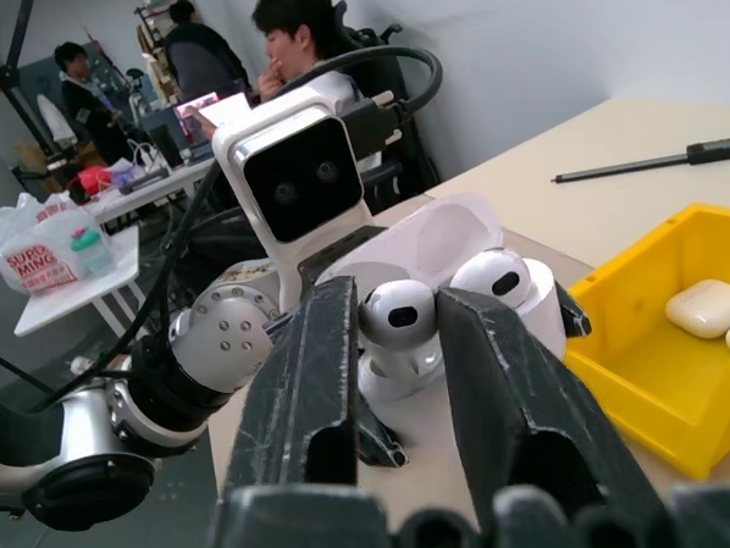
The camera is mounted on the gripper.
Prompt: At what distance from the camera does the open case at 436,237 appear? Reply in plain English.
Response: The scene depth at the open case at 436,237 is 0.156 m.

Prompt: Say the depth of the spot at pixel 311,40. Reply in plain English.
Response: The camera is separated from the spot at pixel 311,40 by 1.196 m.

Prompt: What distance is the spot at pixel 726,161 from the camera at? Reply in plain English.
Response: In camera coordinates, the spot at pixel 726,161 has a depth of 0.520 m.

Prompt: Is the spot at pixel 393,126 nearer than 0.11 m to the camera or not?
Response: no

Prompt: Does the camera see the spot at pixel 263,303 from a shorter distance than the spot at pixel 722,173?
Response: yes

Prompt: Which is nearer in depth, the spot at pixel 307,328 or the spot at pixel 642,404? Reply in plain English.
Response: Between the spot at pixel 307,328 and the spot at pixel 642,404, the one that comes first in depth is the spot at pixel 307,328.

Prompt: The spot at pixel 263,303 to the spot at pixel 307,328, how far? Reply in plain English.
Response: The spot at pixel 263,303 and the spot at pixel 307,328 are 0.181 m apart.

